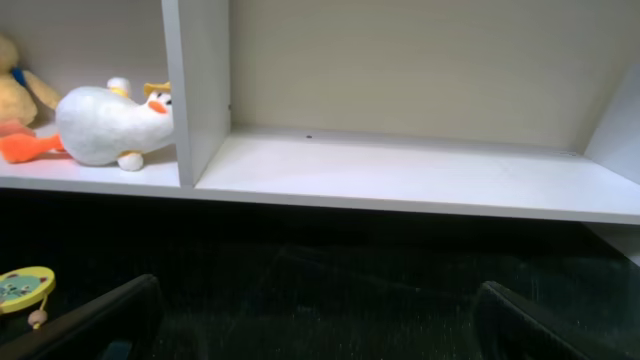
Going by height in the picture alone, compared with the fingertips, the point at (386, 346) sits lower.
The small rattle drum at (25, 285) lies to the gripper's left.
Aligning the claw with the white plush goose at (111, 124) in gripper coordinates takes 0.197 metres left and 0.022 metres down.
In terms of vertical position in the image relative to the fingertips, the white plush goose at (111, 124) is further up.
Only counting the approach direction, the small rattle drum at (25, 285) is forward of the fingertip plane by 0.128 metres.
